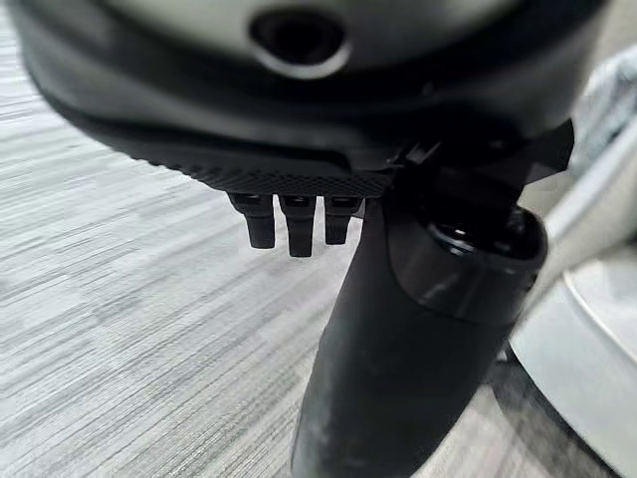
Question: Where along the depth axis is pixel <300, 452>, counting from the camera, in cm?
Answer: 8.1 centimetres

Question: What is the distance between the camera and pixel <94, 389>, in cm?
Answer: 46.1 centimetres

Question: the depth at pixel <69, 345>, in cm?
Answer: 49.7 centimetres

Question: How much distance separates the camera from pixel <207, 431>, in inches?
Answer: 17.7 inches

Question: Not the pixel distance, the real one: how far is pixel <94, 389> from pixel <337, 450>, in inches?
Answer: 21.9 inches

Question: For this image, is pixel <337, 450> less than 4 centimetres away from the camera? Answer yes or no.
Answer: no

